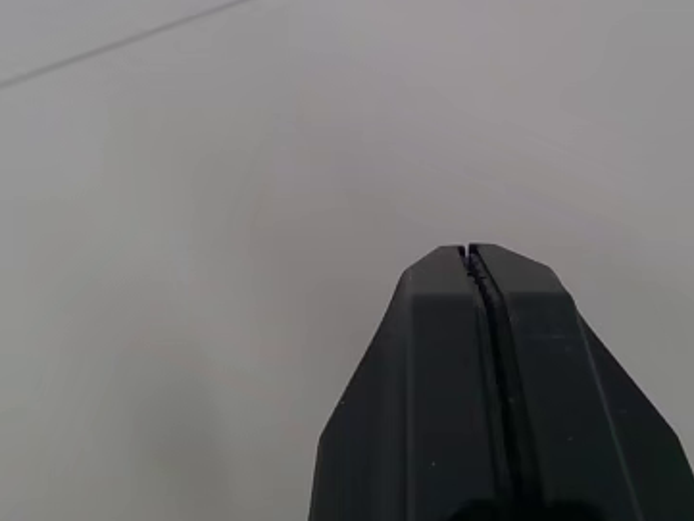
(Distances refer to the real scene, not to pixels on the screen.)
[INFO] Euclidean point x=543, y=275–point x=466, y=252: 1.4 cm
[INFO] Euclidean point x=350, y=427–point x=214, y=20: 18.9 cm
[INFO] Euclidean point x=643, y=445–point x=543, y=437: 0.9 cm
[INFO] depth reading for point x=543, y=275: 7.9 cm
[INFO] point x=350, y=427 vs point x=214, y=20 closest: point x=350, y=427
[INFO] closer: point x=466, y=252 or point x=643, y=445: point x=643, y=445
[INFO] point x=543, y=437 z distance from camera: 6.1 cm
